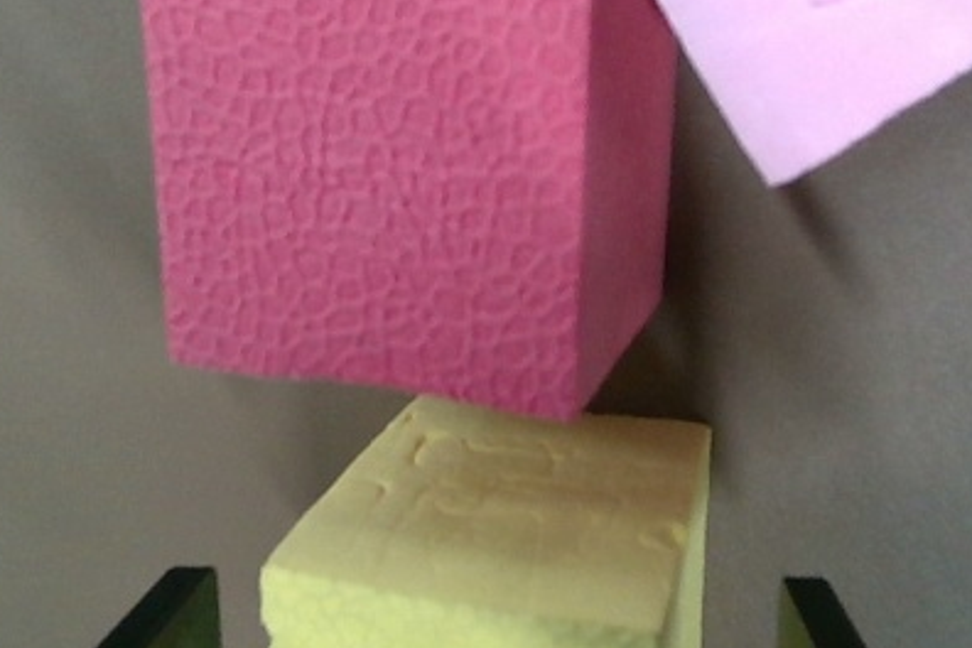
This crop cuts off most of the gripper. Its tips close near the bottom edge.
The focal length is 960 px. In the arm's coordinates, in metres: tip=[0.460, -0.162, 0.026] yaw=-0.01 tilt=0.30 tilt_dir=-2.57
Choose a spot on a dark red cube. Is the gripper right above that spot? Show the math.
Dark red cube: pixel (393, 173)
Where the gripper would land: (500, 625)
Offset right in the image ≈ -0.002 m
Offset up in the image ≈ 0.084 m
Image right, in the arm's axes = (cos(yaw), sin(yaw)) = (cos(-0.01), sin(-0.01)) = (1.000, -0.010)
Image up, in the arm's axes = (-sin(yaw), cos(yaw)) = (0.010, 1.000)
Move = offset right · image right + offset up · image up = -0.002 · (1.000, -0.010) + 0.084 · (0.010, 1.000) = (-0.001, 0.084) m
Goal = tip + move = (0.460, -0.162) + (-0.001, 0.084) = (0.459, -0.078) m
Distance to move = √((-0.001)² + 0.084²) = 0.084 m
Lined up (within 0.02 m)? 0.084 ≥ 0.02, so no
